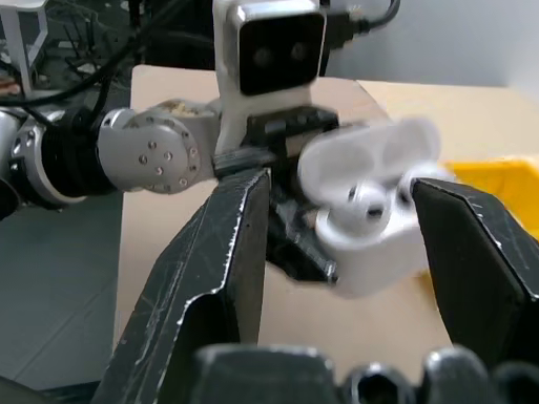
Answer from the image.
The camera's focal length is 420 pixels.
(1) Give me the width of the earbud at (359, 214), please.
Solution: ~0.018 m
